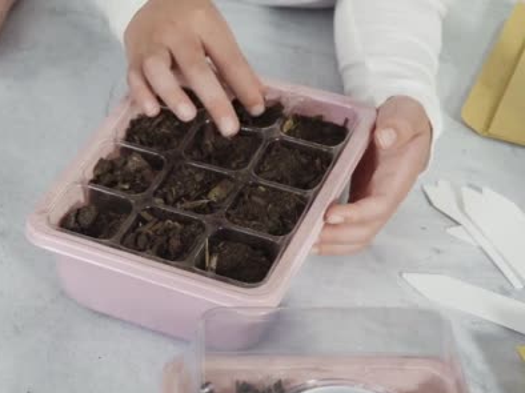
Where along the depth axis is the white plastic plant marker at pixel (459,216), counting from the camera?
=> around 0.847 metres
